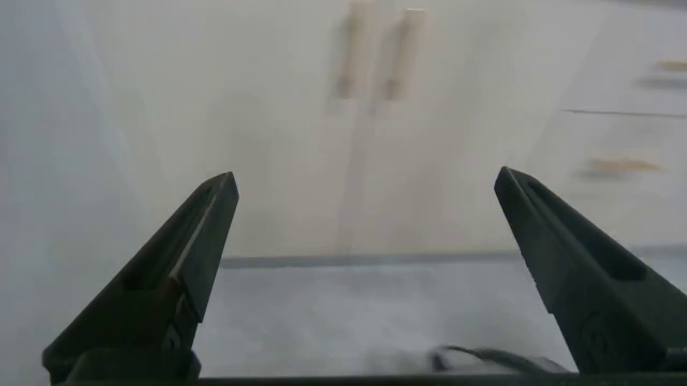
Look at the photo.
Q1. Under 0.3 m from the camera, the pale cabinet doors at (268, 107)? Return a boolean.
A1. False

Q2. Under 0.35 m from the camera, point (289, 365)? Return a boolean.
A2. False

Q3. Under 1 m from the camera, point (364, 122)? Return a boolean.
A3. True

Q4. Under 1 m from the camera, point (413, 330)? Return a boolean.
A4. True

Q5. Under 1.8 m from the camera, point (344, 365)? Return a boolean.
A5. True

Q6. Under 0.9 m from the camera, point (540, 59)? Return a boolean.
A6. True

